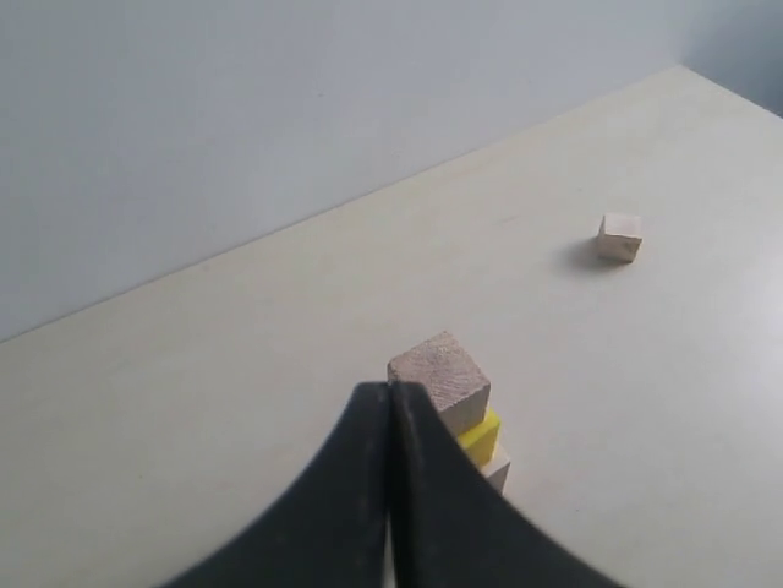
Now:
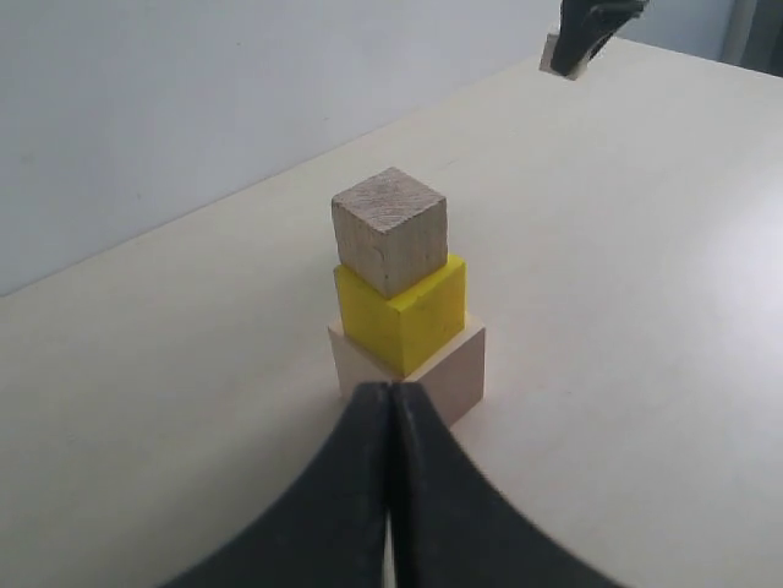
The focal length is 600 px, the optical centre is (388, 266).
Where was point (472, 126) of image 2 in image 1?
[537, 176]
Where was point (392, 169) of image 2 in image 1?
[444, 333]
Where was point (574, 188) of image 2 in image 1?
[625, 272]
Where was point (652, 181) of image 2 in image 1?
[704, 279]
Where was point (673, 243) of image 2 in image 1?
[709, 359]
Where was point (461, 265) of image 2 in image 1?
[496, 425]
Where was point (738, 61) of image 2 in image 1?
out of view
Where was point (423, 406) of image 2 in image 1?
on the gripper
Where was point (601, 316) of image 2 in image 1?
[623, 432]
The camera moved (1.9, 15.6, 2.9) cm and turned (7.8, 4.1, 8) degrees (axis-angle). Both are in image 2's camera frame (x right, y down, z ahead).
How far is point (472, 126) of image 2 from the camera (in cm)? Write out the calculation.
Match in image 1: (537, 176)
Lens distortion: small
With the camera's turn undone = (537, 176) rotated by (-7.8, -4.1, -8) degrees = (483, 243)
Parallax in y = 243 - 126 = 117 px
Pixels from centre = 243 - 266 = -23 px
Depth = (focal length * move down - pixels from centre * move ahead) / parallax = (600 * 15.6 - (-23) * 2.9) / 117 = (9360 - (-66.7)) / 117 = 9426.7 / 117 = 80.6 cm
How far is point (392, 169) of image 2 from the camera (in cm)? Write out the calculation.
Match in image 1: (444, 333)
Lens distortion: small
With the camera's turn undone = (444, 333) rotated by (-7.8, -4.1, -8) degrees = (417, 411)
Parallax in y = 411 - 169 = 242 px
Pixels from centre = 411 - 266 = 145 px
Depth = (focal length * move down - pixels from centre * move ahead) / parallax = (600 * 15.6 - 145 * 2.9) / 242 = (9360 - 420.5) / 242 = 8939.5 / 242 = 36.9 cm
